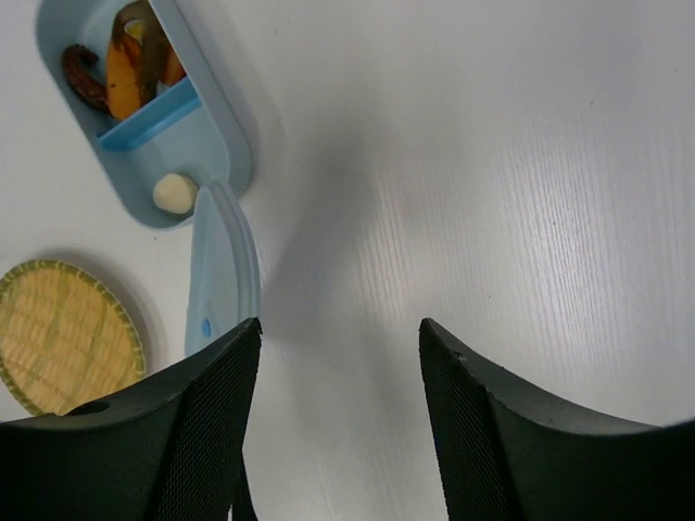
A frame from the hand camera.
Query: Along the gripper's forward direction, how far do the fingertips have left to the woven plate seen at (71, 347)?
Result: The woven plate seen at (71, 347): 4.8 in.
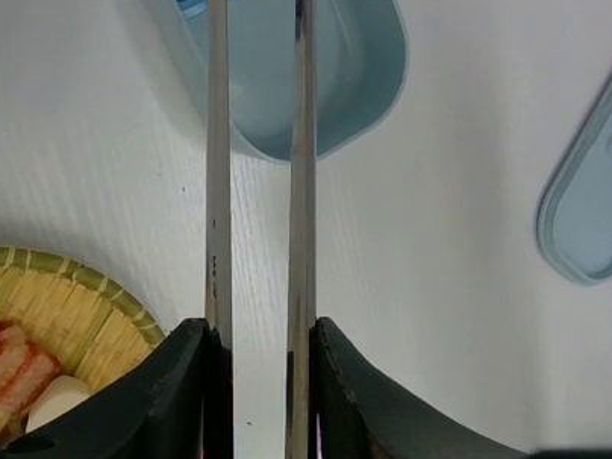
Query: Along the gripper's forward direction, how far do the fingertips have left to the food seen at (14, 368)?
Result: The food seen at (14, 368): 2.0 in.
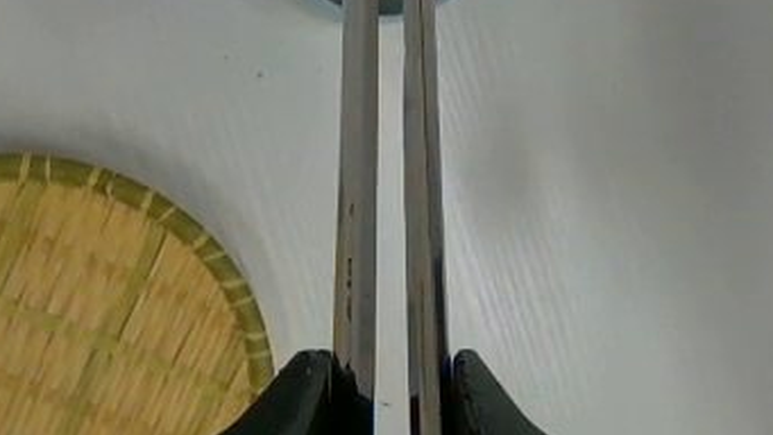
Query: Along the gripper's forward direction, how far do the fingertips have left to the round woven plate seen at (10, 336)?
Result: The round woven plate seen at (10, 336): 4.1 in.
